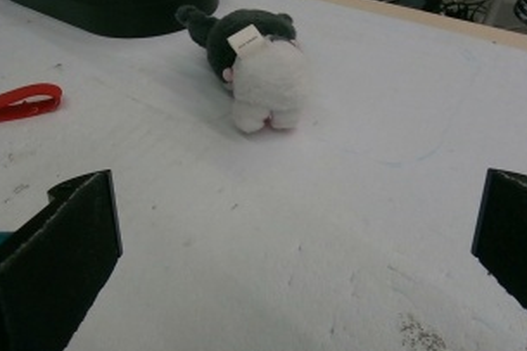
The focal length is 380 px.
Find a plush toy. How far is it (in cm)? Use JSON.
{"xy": [265, 73], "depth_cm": 21.6}
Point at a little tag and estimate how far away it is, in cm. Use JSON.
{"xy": [246, 40], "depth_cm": 21.7}
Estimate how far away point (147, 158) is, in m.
0.23
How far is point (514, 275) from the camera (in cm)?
8.2
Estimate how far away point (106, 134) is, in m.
0.25
